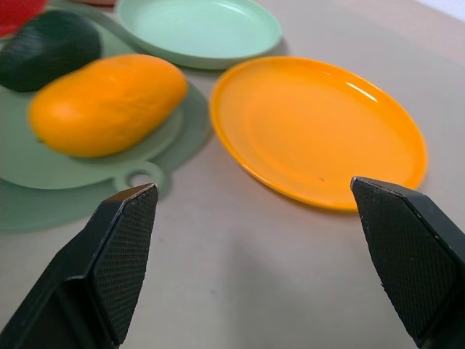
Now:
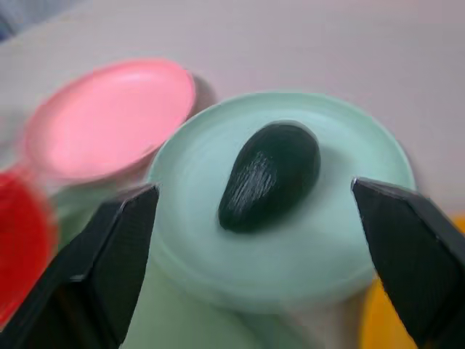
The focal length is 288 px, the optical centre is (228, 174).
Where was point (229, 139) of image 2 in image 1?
[179, 13]
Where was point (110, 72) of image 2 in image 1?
out of view
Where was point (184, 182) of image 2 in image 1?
[141, 20]
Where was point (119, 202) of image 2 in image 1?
on the gripper
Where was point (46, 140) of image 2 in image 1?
out of view
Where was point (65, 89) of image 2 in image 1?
out of view
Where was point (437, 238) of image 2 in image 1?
on the gripper
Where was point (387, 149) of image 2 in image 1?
[271, 37]
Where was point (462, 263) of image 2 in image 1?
on the gripper
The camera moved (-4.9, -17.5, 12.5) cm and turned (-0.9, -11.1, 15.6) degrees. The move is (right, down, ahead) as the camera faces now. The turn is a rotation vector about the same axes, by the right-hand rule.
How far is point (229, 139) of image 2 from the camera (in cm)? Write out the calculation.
In image 1: (179, 13)
Lens distortion: small
With the camera's turn undone = (179, 13) rotated by (0.9, 11.1, -15.6) degrees = (193, 23)
Disparity in y = 23 − 139 = -116 px
Pixels from centre = 23 − 174 = -151 px
Depth = (focal length × move down − pixels from centre × move ahead) ÷ disparity = (288 × (-17.5) − (-151) × 12.5) ÷ (-116) = (-5040 − (-1887.5)) ÷ (-116) = -3152.5 ÷ (-116) = 27.2 cm
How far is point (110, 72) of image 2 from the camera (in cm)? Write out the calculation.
In image 1: out of view, so can't triangulate
Depth by eye ≈ 36.4 cm
